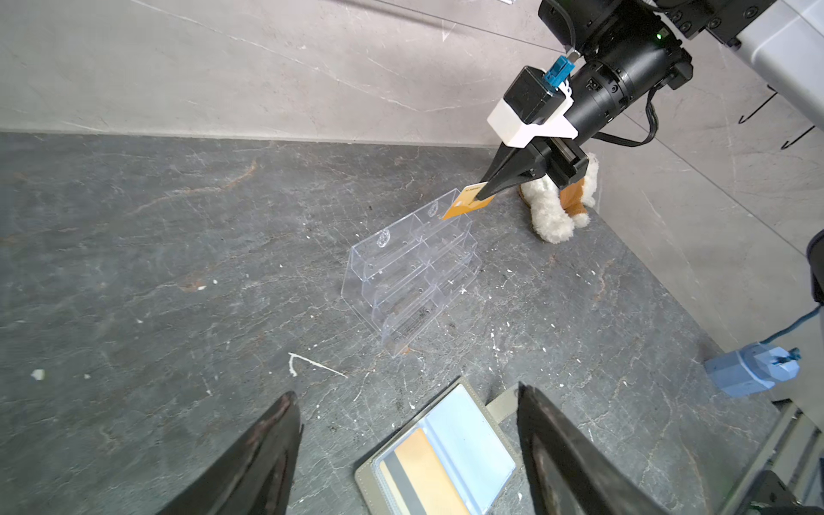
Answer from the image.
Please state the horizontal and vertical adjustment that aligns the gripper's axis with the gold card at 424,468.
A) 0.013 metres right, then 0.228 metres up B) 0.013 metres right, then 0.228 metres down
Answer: B) 0.013 metres right, then 0.228 metres down
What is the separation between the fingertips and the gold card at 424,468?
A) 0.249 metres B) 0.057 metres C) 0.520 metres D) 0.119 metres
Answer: A) 0.249 metres
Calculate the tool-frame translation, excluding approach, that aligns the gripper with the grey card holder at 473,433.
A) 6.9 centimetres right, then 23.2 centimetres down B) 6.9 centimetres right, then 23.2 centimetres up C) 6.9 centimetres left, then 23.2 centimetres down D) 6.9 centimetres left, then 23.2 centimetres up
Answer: A) 6.9 centimetres right, then 23.2 centimetres down
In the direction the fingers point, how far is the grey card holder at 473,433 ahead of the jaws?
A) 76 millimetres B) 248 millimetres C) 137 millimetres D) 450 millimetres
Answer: C) 137 millimetres
